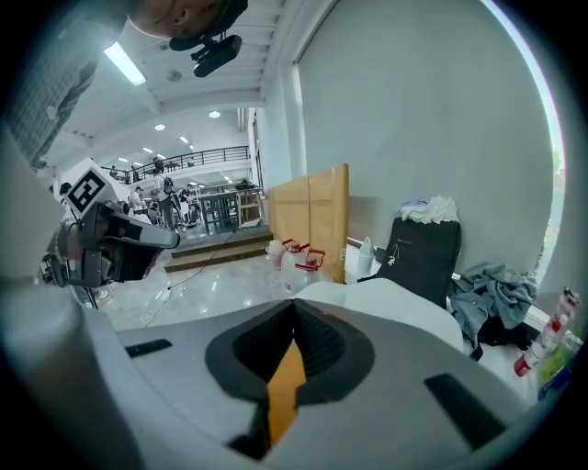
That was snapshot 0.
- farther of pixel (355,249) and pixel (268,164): pixel (268,164)
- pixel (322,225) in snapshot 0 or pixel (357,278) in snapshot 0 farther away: pixel (322,225) in snapshot 0
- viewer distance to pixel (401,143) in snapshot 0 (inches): 20.2
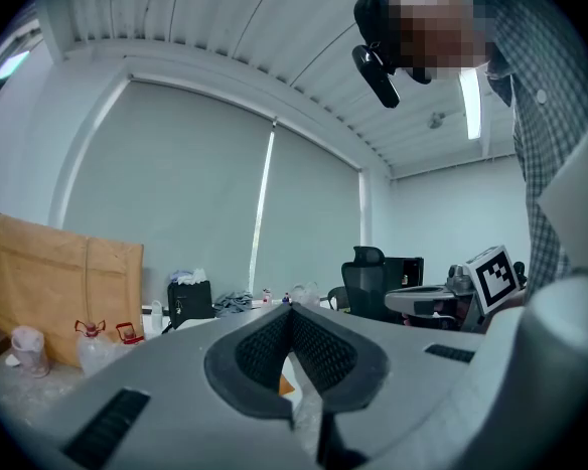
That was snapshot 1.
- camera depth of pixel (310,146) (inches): 73.2
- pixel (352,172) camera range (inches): 93.4
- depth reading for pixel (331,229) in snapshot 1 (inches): 80.2
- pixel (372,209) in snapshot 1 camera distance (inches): 90.4
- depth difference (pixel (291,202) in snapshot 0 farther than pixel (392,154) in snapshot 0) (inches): 34.4
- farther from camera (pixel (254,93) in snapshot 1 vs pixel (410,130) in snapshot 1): pixel (410,130) in snapshot 1
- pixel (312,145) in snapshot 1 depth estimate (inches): 73.9
